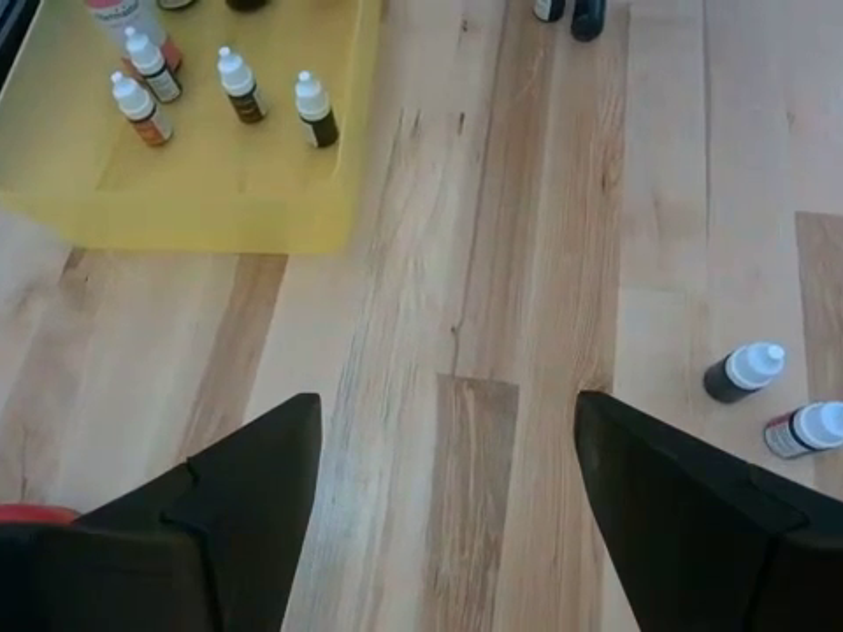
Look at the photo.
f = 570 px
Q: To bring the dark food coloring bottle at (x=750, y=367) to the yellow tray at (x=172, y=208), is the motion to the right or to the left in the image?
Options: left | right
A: left
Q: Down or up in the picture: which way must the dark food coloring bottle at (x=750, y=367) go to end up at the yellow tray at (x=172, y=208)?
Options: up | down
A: up
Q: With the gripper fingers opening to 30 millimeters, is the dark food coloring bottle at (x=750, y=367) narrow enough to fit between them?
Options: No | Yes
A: Yes
